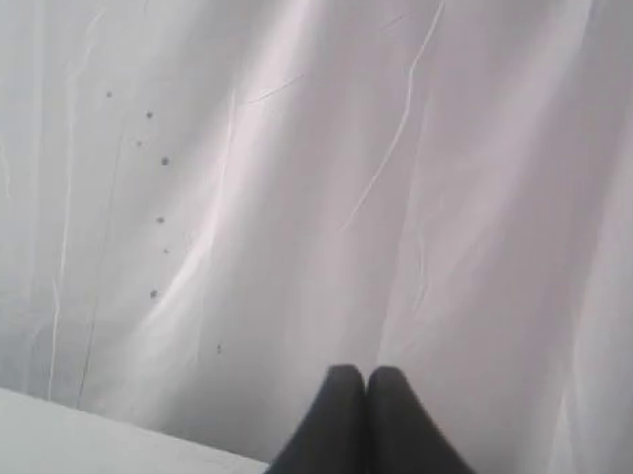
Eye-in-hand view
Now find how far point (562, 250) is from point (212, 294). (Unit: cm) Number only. 43.9
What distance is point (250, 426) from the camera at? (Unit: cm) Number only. 90.5
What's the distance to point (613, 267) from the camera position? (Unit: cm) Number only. 76.4
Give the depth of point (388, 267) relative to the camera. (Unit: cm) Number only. 82.7
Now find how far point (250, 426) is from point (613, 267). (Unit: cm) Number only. 50.1
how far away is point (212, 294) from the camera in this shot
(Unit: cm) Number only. 88.1
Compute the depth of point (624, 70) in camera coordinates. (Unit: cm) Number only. 73.1
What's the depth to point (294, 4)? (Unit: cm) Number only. 79.7
